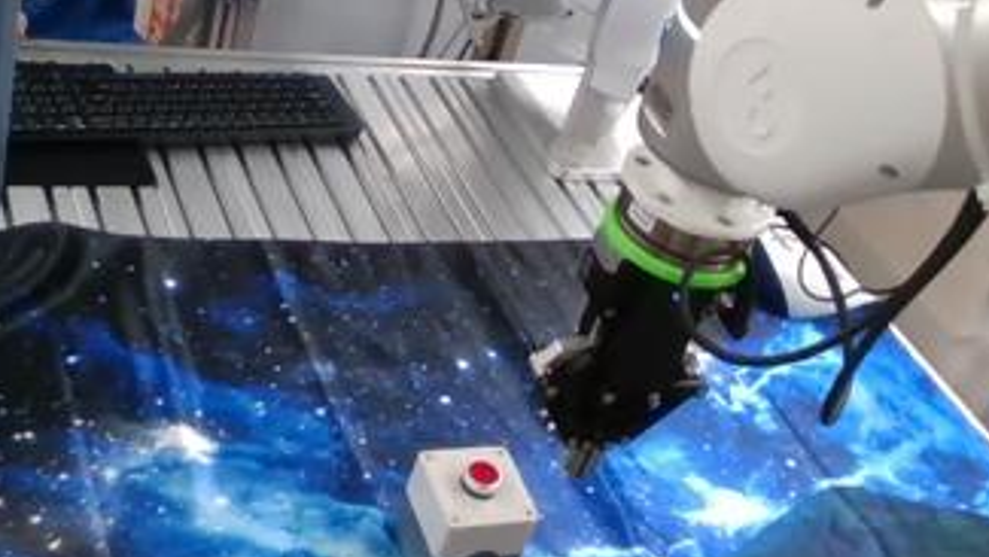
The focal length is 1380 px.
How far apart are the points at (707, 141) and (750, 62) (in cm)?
4.3
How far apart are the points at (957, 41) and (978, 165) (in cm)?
4.6
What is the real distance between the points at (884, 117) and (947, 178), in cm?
3.3
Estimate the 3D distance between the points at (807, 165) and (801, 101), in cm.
2.5
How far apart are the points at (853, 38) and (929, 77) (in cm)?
3.5
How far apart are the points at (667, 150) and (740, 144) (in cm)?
18.2
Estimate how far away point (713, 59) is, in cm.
56.2
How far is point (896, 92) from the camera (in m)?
0.501
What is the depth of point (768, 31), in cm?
53.8
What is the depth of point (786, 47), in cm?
53.2
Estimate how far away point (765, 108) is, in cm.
54.5
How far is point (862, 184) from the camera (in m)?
0.531
